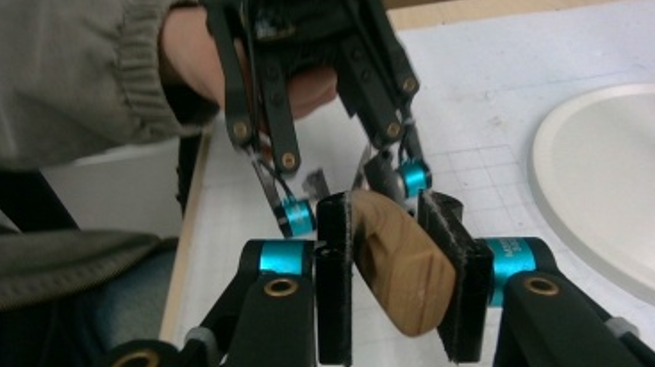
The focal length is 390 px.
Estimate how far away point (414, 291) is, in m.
0.08
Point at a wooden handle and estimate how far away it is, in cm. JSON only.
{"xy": [406, 268], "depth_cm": 7.7}
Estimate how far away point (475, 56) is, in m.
0.38
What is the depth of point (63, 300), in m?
0.32
